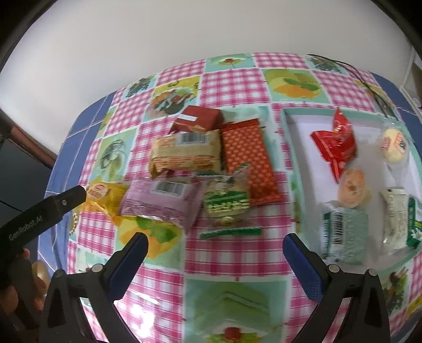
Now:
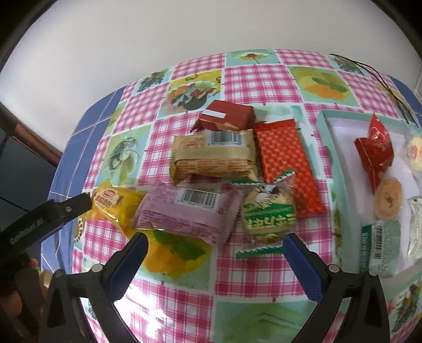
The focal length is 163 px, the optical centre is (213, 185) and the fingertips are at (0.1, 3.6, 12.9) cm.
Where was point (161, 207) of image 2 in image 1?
[140, 196]
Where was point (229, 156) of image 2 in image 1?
[195, 153]
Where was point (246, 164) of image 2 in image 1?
[209, 159]
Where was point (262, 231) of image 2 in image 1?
[220, 214]
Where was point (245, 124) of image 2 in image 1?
[212, 125]
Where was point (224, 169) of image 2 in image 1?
[191, 164]
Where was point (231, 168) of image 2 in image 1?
[196, 163]
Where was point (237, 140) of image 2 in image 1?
[202, 139]
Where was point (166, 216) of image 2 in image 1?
[143, 203]
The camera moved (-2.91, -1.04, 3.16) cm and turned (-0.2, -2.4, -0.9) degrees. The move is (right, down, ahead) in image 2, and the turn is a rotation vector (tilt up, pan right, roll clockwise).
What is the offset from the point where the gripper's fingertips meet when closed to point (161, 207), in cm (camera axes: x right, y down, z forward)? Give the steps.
Same point in image 1: (140, 196)
Lens distortion: too large to triangulate
Depth ≈ 15.0 cm
Right of the camera ≈ -5.0 cm
Down from the camera ≈ 2.0 cm
From the fingertips = (right, down, depth) - fingertips = (-5.0, 2.0, 15.0) - (0.1, 3.6, 12.9) = (-5.1, -1.6, 2.1) cm
Is that point where the fingertips would close? no
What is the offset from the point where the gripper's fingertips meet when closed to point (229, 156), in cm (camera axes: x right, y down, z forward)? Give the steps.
Same point in image 1: (195, 153)
Lens distortion: small
Without the rotation = (195, 153) rotated by (0.2, 2.4, 0.9) degrees = (202, 152)
Parallax in x = 202 - 229 = -27 px
Pixels from centre = 202 - 213 = -11 px
Depth = (focal length × move right - pixels from centre × move ahead) / parallax = (163 × (-2.91) - (-11) × 3.16) / (-27) = (-474.33 - (-34.76)) / (-27) = -439.57 / (-27) = 16.3 cm
Right of the camera = (x - centre x) × depth / focal length = (229 - 213) × 16.3 / 163 = 1.6 cm
Down from the camera = (y - centre y) × depth / focal length = (156 - 185) × 16.3 / 163 = -2.9 cm
From the fingertips = (right, down, depth) - fingertips = (1.6, -2.9, 16.3) - (0.1, 3.6, 12.9) = (1.5, -6.5, 3.4) cm
Is that point where the fingertips would close? no
